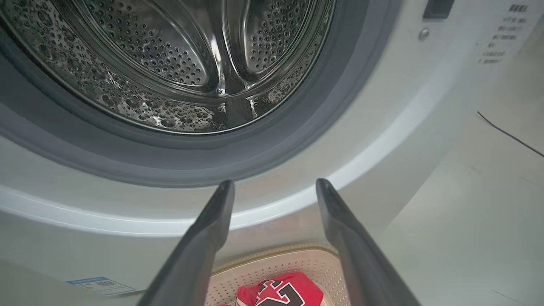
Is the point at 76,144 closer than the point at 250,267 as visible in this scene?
Yes

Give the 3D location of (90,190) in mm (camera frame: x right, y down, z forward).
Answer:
(-183, 44, 203)

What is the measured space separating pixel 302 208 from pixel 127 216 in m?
0.19

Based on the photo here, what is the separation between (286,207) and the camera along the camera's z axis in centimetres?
21.1

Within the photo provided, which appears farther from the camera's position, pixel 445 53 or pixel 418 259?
pixel 418 259

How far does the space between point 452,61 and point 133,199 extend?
326 millimetres

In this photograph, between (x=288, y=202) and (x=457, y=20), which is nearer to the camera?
(x=457, y=20)

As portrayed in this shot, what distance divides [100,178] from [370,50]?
264mm

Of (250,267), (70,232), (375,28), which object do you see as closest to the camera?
(375,28)

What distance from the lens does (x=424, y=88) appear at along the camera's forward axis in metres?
0.18

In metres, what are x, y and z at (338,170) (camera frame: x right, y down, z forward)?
(0.065, 0.023, 0.205)

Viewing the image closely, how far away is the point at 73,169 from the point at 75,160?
0.01m

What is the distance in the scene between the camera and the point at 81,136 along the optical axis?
0.19m

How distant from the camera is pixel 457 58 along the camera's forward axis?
0.16 meters

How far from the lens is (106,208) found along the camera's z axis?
0.22 metres

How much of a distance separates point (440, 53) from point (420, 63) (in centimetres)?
1.5

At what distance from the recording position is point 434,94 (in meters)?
0.18

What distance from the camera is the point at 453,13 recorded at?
14.1cm

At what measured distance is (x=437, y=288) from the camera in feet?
1.41

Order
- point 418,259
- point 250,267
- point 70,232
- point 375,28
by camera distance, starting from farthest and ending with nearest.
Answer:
1. point 418,259
2. point 250,267
3. point 70,232
4. point 375,28

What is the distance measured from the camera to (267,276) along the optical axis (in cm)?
31.3

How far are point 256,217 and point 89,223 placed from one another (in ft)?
0.58

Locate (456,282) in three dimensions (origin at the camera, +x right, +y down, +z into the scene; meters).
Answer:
(0.414, 0.304, 0.445)
